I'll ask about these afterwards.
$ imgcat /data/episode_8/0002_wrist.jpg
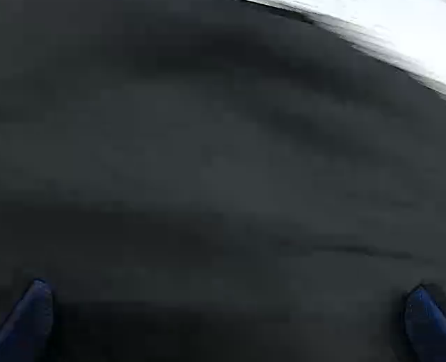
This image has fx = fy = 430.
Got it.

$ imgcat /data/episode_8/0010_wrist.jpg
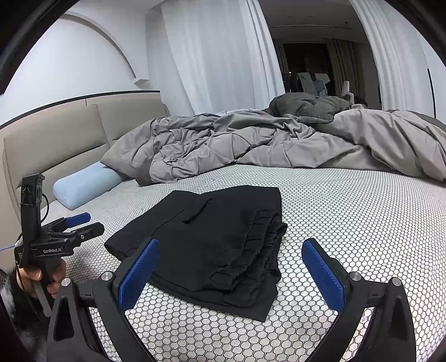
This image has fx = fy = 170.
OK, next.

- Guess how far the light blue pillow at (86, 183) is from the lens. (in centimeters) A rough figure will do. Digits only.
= 73
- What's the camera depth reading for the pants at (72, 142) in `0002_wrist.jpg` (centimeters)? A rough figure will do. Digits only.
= 16
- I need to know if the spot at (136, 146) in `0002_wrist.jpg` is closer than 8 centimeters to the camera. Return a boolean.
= False
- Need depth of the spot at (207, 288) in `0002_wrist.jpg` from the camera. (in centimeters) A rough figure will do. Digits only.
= 14
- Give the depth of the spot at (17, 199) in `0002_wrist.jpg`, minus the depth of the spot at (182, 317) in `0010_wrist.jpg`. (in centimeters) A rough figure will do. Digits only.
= -5
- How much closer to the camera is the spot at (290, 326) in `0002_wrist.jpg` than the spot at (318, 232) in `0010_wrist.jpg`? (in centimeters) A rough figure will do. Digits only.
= 15
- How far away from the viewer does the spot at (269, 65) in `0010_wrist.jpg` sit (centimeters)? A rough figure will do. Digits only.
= 148
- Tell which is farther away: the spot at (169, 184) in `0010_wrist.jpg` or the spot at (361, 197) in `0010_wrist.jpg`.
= spot at (169, 184) in `0010_wrist.jpg`
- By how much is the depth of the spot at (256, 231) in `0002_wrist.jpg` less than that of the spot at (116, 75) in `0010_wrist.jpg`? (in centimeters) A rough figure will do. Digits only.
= 130
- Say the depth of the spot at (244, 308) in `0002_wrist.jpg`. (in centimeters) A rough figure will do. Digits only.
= 14
